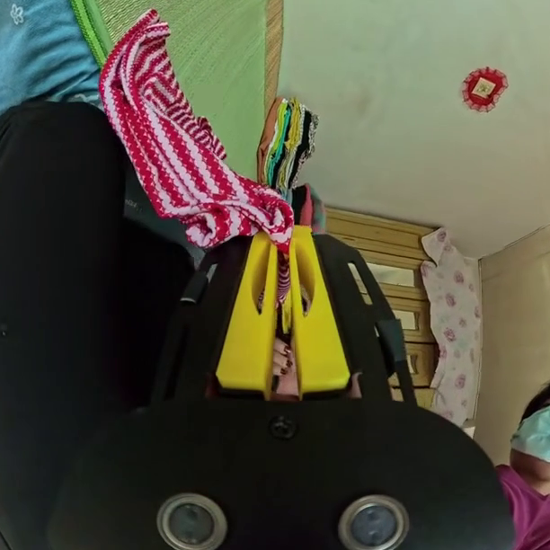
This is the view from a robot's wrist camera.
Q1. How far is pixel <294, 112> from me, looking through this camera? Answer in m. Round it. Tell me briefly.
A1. Depth: 1.4 m.

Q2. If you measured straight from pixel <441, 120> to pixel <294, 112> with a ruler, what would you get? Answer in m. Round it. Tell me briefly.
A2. Roughly 1.1 m.

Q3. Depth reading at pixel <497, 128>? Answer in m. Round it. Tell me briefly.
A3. 1.2 m, roughly.

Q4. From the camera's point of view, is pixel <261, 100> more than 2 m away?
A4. no

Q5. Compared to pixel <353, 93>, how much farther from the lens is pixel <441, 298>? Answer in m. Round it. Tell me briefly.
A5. Just about 1.1 m.

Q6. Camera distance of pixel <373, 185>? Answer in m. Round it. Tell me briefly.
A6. Roughly 2.3 m from the viewpoint.

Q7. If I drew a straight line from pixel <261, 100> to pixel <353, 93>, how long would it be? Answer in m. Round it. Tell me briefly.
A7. Around 0.7 m.

